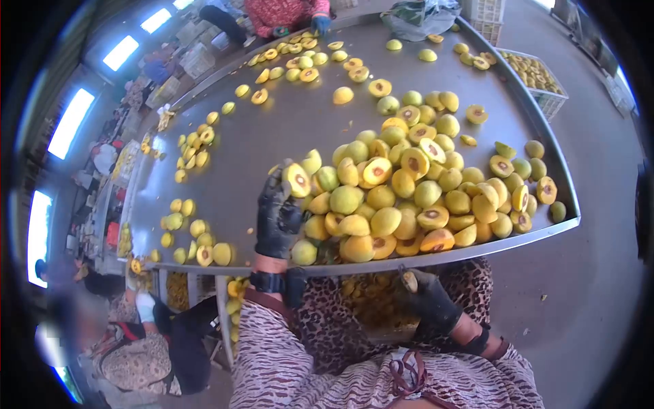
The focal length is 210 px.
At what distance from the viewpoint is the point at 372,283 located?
24.10 inches

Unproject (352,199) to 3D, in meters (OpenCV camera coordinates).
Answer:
(0.038, -0.024, 0.431)

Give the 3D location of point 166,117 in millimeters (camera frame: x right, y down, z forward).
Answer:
(-1195, -668, 1016)

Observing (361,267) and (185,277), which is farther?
(185,277)

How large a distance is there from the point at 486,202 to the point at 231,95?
106.1cm

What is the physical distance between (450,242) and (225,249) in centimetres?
57.1

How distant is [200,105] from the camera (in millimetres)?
889

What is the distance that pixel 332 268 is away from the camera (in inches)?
16.30

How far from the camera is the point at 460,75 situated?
0.493 metres

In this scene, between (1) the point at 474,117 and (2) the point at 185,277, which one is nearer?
(1) the point at 474,117

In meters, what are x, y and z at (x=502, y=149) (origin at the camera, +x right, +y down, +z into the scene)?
(0.404, -0.148, 0.361)

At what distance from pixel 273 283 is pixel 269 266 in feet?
0.099

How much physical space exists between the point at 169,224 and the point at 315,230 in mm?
635

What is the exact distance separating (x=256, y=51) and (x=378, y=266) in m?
1.164

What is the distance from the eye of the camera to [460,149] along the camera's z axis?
45.1 cm

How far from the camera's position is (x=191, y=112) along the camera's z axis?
90.5 cm

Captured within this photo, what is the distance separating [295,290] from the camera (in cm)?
33.7

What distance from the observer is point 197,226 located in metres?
0.591

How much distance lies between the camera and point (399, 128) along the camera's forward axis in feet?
1.498

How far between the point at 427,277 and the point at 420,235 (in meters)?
0.111
